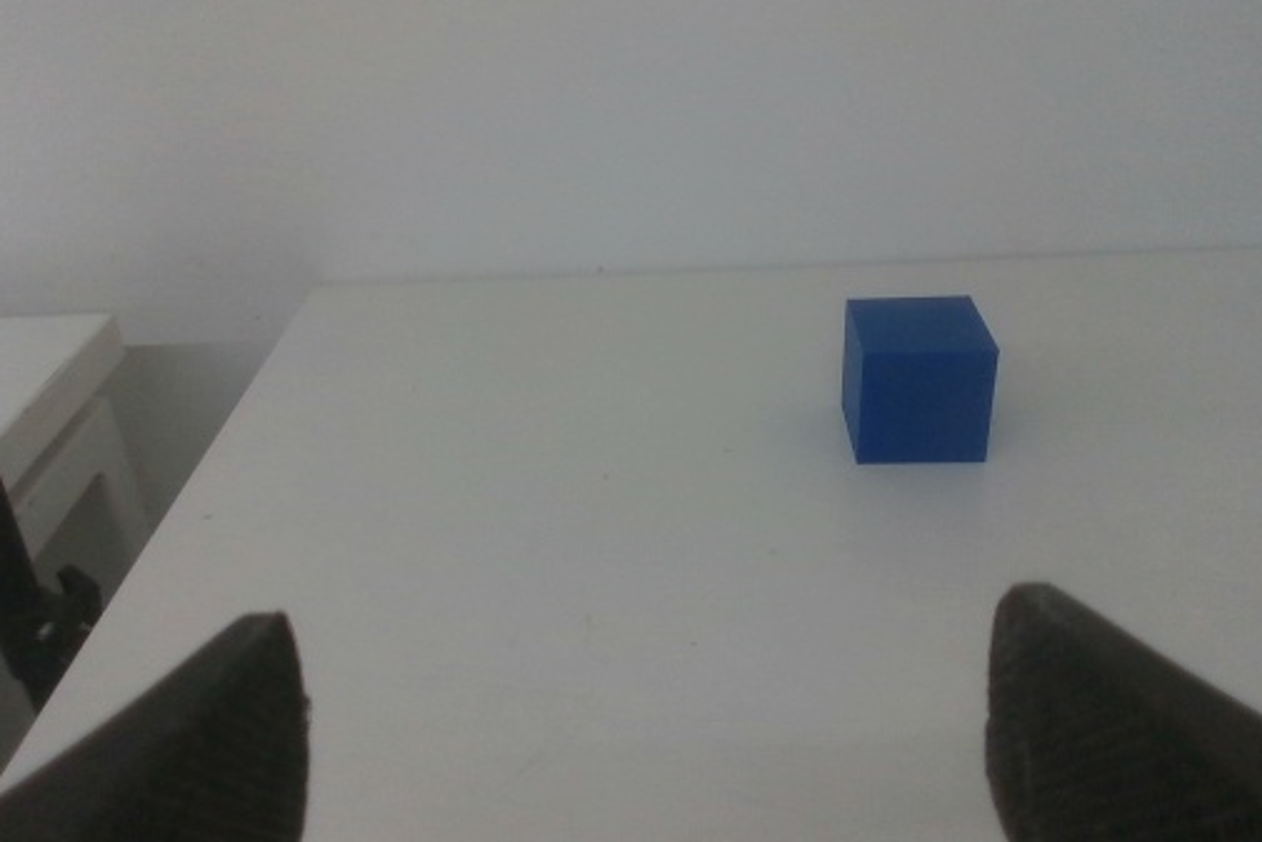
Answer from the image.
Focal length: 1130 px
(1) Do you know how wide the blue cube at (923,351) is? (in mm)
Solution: I'd estimate 58 mm.
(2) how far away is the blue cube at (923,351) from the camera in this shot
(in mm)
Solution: The blue cube at (923,351) sits about 436 mm away.
